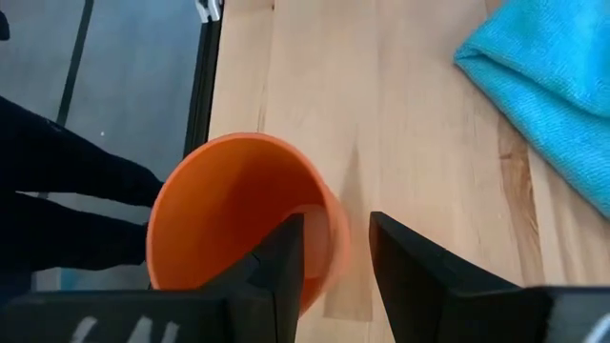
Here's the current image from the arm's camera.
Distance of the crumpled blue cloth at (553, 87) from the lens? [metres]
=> The crumpled blue cloth at (553, 87) has a depth from the camera of 0.178 m.
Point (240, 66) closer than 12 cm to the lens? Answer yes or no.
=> No
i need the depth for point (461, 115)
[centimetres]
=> Point (461, 115) has a depth from the camera of 20.3 cm.
